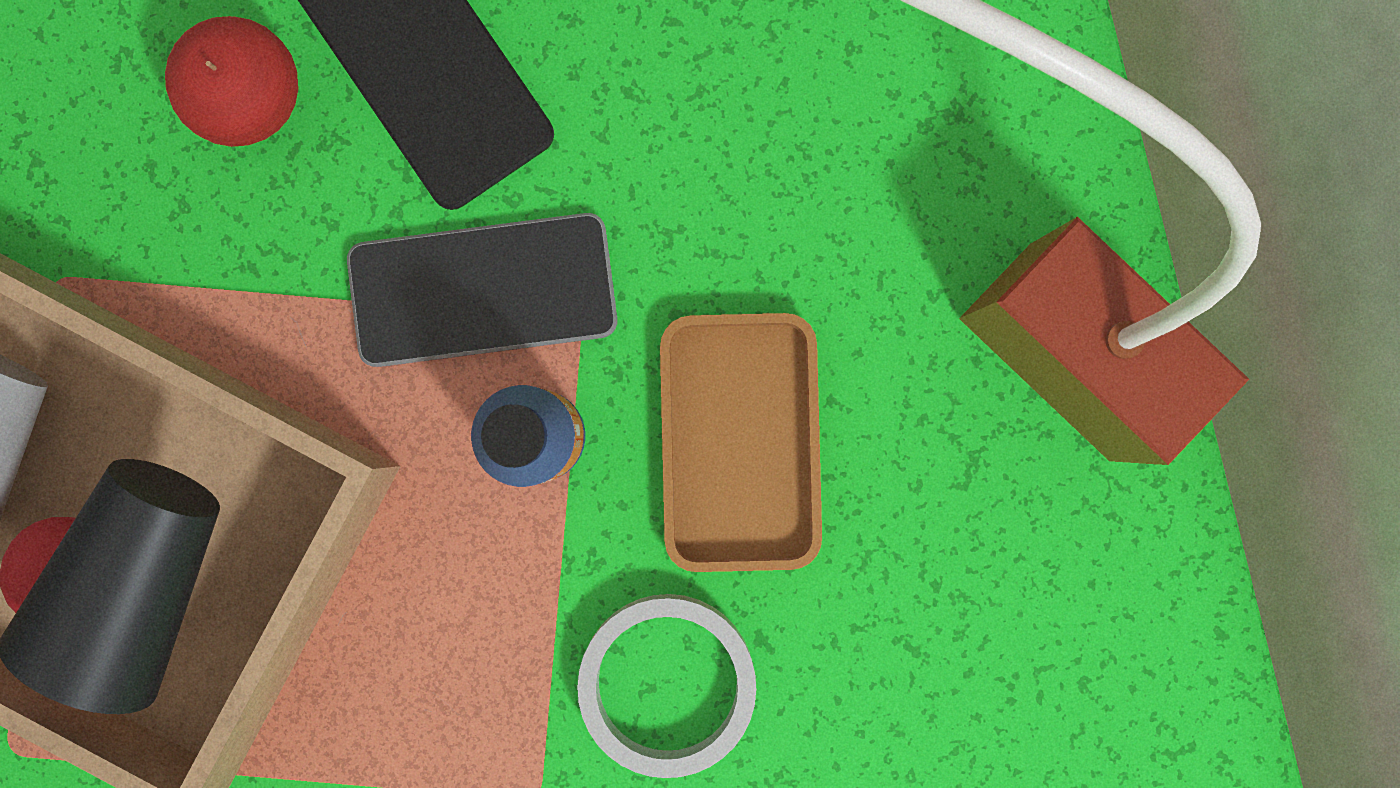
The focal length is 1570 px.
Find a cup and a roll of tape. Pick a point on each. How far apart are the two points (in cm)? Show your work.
Cup: pixel (114, 591), depth ≈ 73.4 cm
Roll of tape: pixel (662, 758), depth ≈ 83.9 cm
Offset in the image plane ≈ 27.4 cm
Depth offset = 83.9 − 73.4 = 10.5 cm
Distance = √(offset in the image plane² + depth offset²) = √(27.4² + 10.5²) = 29.3 cm
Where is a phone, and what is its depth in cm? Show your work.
Pixel: (482, 290)
Edge pixels: (352, 306), (611, 273)
Span in pixels = √((611 − 352)² + (306 − 273)²) = 261 px
Actual span ≈ 14.3 cm
Distance from the camera = focal length × actual span / span in pixels = 1570 × 14.3 / 261 = 86.0 cm
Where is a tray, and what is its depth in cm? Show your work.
Pixel: (740, 442)
Edge pixels: (737, 314), (744, 570)
Span in pixels = √((744 − 737)² + (570 − 314)²) = 256 px
Actual span ≈ 13.8 cm
Distance from the camera = focal length × actual span / span in pixels = 1570 × 13.8 / 256 = 84.6 cm
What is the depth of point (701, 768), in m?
0.84
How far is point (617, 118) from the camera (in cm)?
87.0
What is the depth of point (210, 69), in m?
0.81
